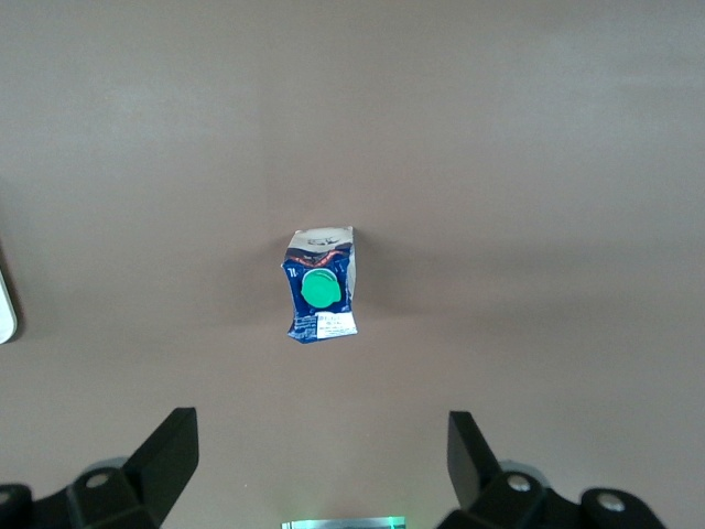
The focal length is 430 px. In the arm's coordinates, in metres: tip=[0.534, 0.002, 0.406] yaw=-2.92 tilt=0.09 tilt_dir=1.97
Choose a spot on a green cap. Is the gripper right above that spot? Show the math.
Green cap: at (320, 289)
Going straight down, the gripper lands at: (336, 285)
Gap right in the image: about -0.014 m
Gap up in the image: about -0.003 m
Image right, in the arm's axes = (cos(yaw), sin(yaw)) = (cos(-2.92), sin(-2.92)) = (-0.976, -0.220)
Image up, in the arm's axes = (-sin(yaw), cos(yaw)) = (0.220, -0.976)
Move = gap right * image right + gap up * image up = -0.014 * (-0.976, -0.220) + (-0.003) * (0.220, -0.976) = (0.013, 0.006) m
Goal = tip + move = (0.534, 0.002) + (0.013, 0.006) = (0.547, 0.008) m
Length of the move = sqrt(0.013^2 + 0.006^2) = 0.014 m
Lined up (within 0.02 m)? 0.014 < 0.02, so yes
